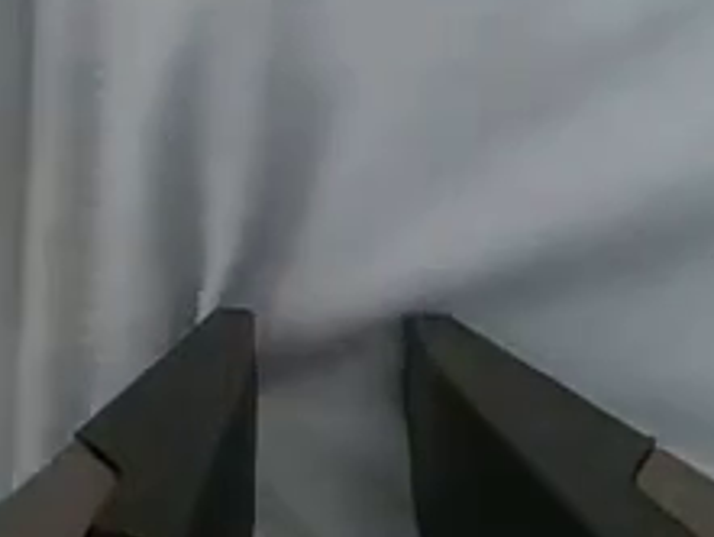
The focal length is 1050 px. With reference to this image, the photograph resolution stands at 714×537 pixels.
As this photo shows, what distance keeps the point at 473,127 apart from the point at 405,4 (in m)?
0.015

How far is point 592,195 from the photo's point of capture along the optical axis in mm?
113

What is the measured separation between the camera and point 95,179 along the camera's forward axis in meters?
0.113

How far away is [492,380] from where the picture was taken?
0.296 ft

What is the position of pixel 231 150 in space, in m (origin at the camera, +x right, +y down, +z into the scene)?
(-0.014, -0.013, 0.114)

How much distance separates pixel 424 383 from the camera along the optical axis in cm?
9.8

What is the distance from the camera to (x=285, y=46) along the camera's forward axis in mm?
113

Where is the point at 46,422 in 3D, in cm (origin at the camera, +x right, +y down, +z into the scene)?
(-3.4, 1.7, 11.4)

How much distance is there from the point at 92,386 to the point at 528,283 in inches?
1.91

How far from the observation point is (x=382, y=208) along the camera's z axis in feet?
0.376

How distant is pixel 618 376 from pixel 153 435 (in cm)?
5.9

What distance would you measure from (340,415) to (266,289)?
0.016 meters

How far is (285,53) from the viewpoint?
4.46 inches

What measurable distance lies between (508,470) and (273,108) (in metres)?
0.051

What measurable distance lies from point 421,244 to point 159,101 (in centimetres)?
3.2

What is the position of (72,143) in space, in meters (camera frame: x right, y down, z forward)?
(-0.032, -0.014, 0.113)

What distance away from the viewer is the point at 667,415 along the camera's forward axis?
0.116 metres

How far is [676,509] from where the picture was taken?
0.070m
